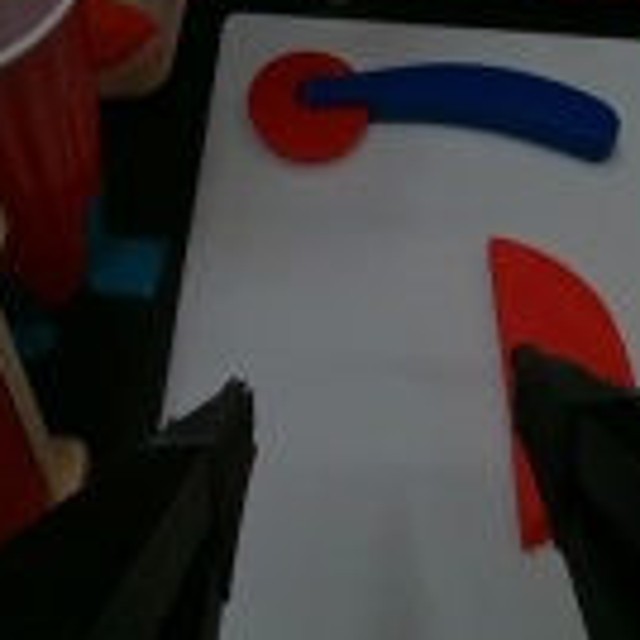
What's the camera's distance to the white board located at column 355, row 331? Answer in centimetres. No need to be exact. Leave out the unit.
31
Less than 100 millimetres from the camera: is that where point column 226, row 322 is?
no
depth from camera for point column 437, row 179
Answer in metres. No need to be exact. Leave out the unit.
0.34
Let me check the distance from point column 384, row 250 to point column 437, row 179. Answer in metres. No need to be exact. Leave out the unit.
0.04
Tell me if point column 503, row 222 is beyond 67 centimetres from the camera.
no
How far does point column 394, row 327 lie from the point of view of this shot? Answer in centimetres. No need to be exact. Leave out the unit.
31
